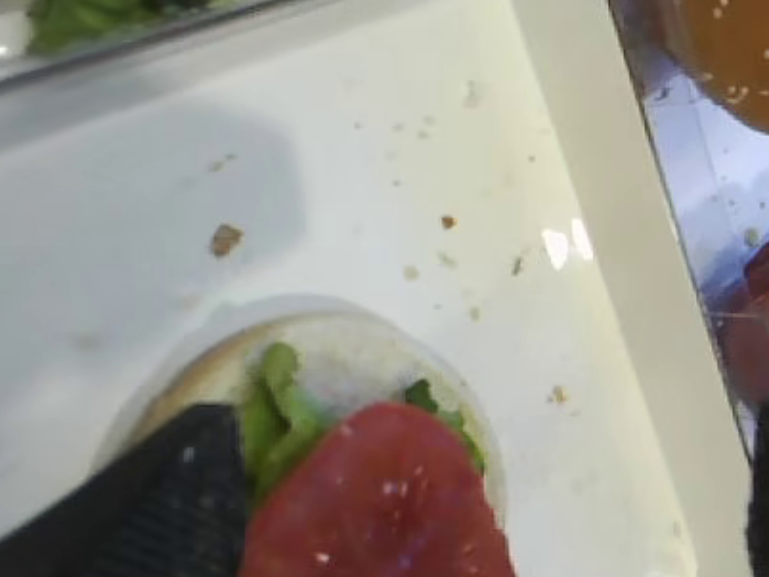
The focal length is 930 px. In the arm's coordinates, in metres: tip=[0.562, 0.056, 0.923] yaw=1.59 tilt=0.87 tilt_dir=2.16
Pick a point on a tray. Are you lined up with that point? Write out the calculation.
Tray: at (50, 213)
Going straight down, the gripper lands at: (182, 413)
Error right in the image ≈ -0.024 m
Error up in the image ≈ 0.037 m
Image right, in the arm's axes = (cos(yaw), sin(yaw)) = (cos(1.59), sin(1.59)) = (-0.019, 1.000)
Image up, in the arm's axes = (-sin(yaw), cos(yaw)) = (-1.000, -0.019)
Move = error right × image right + error up × image up = -0.024 × (-0.019, 1.000) + 0.037 × (-1.000, -0.019) = (-0.037, -0.025) m
Goal = tip + move = (0.562, 0.056) + (-0.037, -0.025) = (0.525, 0.031) m
Length of the move = √((-0.037)² + (-0.025)²) = 0.045 m
Lined up (within 0.02 m)? 0.045 ≥ 0.02, so no
